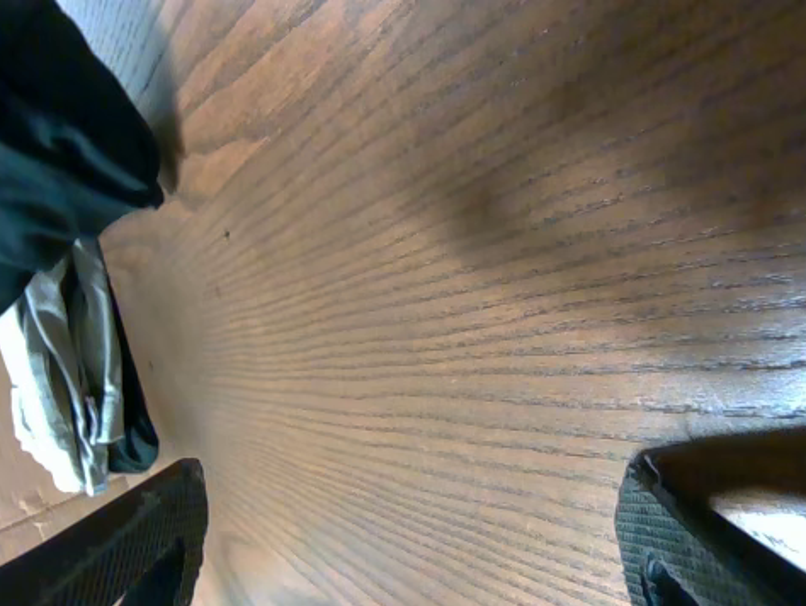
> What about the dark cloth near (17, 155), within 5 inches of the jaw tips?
no
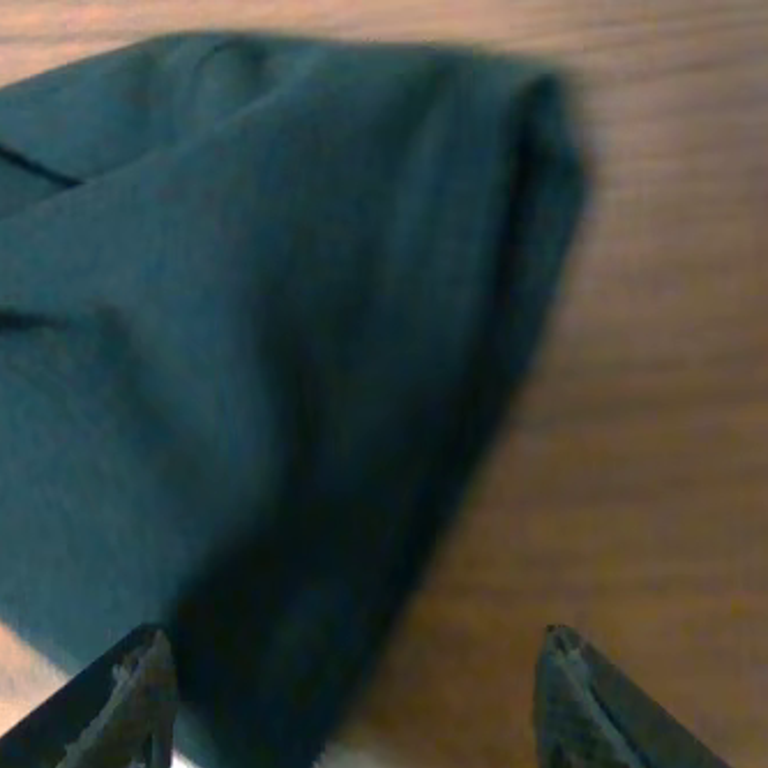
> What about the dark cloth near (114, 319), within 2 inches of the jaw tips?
no
